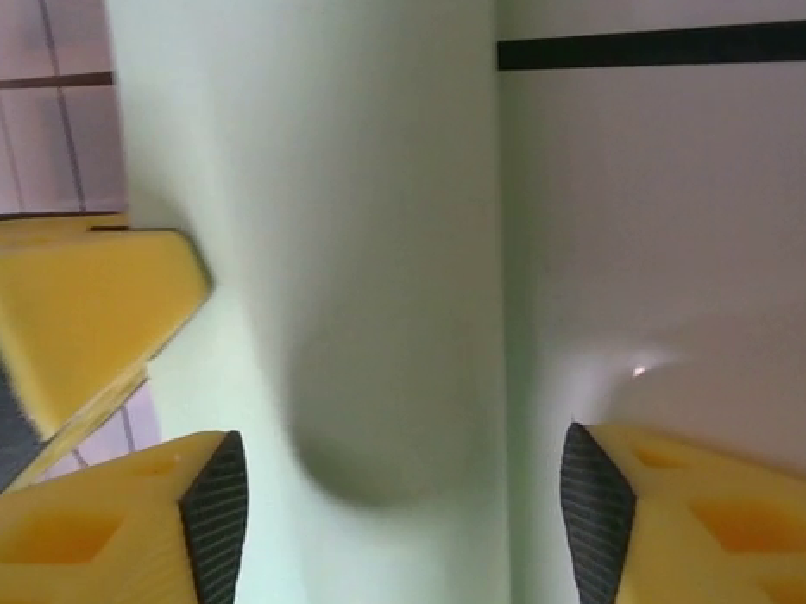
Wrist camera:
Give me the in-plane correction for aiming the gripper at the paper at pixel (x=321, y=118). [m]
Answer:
It needs 0.012 meters to the left and 0.041 meters up.
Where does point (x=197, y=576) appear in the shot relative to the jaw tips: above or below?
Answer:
Point (x=197, y=576) appears below the jaw tips in the shot.
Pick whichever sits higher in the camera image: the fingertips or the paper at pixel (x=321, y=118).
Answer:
In the camera image, the paper at pixel (x=321, y=118) appears higher than the fingertips.
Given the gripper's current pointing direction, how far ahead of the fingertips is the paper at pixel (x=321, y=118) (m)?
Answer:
It's 0.025 meters.
